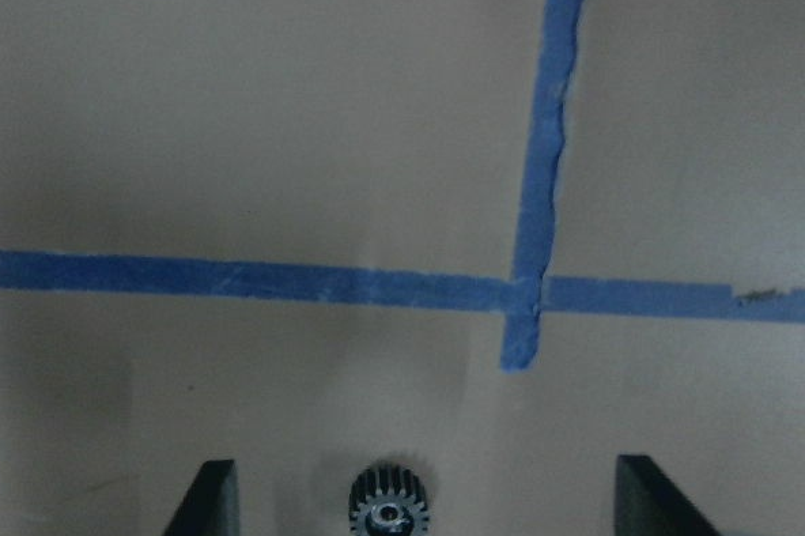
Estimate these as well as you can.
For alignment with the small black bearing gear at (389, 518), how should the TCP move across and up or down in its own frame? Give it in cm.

left by 0.8 centimeters, then down by 2.0 centimeters

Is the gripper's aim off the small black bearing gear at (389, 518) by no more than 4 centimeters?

yes

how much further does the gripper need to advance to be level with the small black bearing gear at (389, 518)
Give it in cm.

1.3 centimeters

